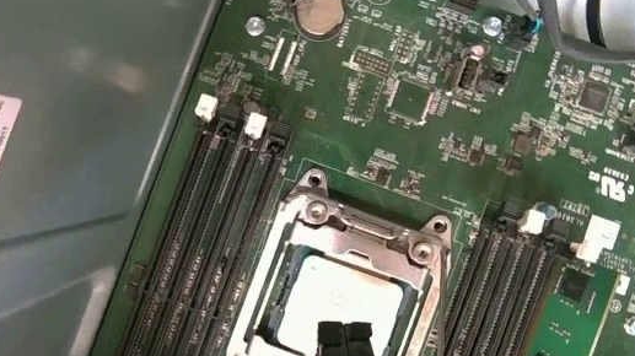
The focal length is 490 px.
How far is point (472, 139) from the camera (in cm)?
20.6
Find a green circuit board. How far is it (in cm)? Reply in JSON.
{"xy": [410, 145], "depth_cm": 20.6}
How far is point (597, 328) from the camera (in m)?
0.171
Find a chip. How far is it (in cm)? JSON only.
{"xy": [593, 98], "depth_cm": 20.7}
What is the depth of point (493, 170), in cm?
20.6
